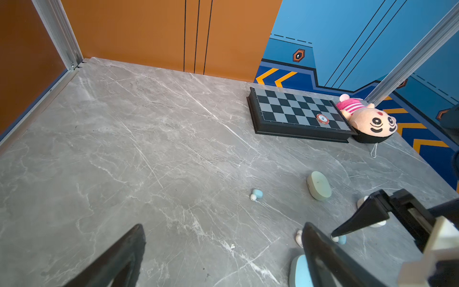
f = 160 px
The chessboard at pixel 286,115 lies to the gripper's right.
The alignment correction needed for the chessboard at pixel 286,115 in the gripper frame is 0.187 meters to the right and 0.060 meters down.
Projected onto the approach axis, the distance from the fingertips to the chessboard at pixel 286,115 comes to 0.386 meters.
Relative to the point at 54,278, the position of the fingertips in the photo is higher.
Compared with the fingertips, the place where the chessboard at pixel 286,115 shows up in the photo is higher.
